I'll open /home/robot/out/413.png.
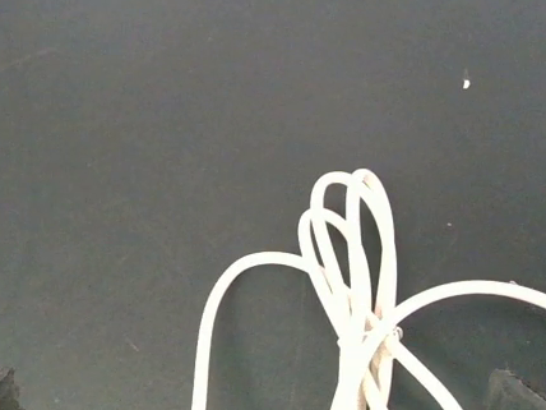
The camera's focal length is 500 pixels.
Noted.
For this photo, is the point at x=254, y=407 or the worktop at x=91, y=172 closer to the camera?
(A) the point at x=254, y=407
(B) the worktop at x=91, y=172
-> (A)
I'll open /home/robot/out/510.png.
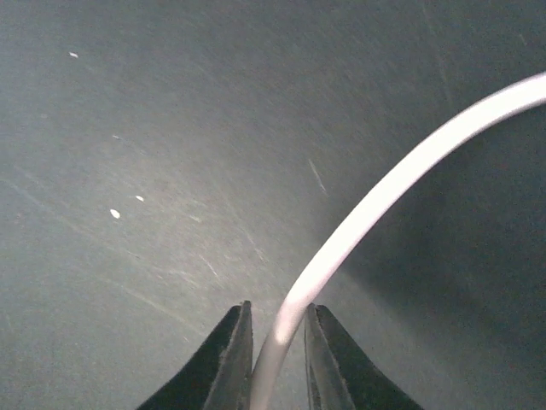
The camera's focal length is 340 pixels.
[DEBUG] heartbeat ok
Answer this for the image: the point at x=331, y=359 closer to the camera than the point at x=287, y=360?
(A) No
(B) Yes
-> (B)
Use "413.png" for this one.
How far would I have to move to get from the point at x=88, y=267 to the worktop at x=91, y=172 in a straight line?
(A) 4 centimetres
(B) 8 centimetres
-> (B)
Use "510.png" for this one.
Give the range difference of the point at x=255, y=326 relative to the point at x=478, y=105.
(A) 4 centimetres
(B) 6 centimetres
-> (A)
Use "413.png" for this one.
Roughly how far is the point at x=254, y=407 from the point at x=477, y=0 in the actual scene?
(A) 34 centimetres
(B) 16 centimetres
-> (A)
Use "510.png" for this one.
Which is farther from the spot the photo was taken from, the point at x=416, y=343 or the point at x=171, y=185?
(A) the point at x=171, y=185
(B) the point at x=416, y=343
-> (A)
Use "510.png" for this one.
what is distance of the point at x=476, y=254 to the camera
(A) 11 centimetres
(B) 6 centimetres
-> (A)
